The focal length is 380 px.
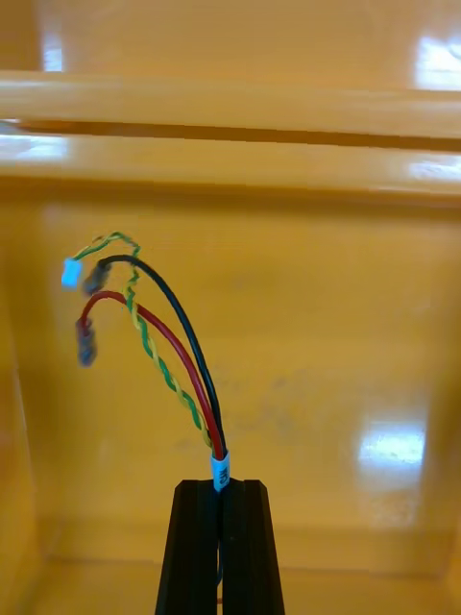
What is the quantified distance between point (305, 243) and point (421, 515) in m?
0.214

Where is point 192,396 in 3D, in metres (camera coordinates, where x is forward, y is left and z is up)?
(0.237, 0.019, -0.056)

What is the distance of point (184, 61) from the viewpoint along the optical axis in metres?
0.182

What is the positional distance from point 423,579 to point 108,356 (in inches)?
11.26

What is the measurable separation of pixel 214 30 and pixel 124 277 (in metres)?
0.131

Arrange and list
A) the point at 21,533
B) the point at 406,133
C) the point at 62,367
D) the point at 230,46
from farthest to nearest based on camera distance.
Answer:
the point at 21,533 → the point at 62,367 → the point at 230,46 → the point at 406,133

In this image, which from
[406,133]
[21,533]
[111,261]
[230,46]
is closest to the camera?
[406,133]

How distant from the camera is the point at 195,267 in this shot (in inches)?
8.38

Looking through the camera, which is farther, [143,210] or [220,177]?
[143,210]

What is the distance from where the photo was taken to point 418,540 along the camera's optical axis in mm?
272

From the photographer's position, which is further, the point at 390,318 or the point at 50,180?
the point at 390,318

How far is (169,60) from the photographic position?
0.597 feet

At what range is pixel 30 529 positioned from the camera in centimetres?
26.5

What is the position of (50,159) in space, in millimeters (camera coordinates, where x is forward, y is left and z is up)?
(136, 62, 53)

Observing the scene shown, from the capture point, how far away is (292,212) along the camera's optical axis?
204 mm

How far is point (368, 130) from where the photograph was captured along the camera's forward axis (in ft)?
0.435

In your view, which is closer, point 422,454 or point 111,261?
point 111,261

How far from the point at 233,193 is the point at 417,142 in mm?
92

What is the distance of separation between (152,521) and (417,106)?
0.940ft

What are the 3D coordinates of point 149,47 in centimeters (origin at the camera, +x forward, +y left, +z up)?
(18.0, 3.5, 12.5)

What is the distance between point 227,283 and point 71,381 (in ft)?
0.378

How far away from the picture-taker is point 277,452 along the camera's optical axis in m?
0.250

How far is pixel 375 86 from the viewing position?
0.185 meters
